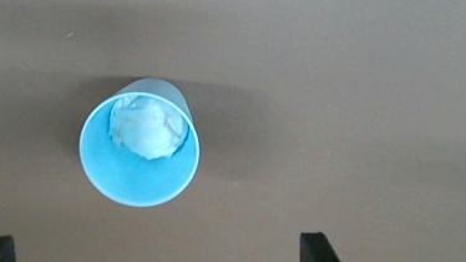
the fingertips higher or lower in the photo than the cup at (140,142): lower
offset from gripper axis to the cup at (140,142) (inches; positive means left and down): [1.0, 0.9]
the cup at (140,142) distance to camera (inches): 14.5
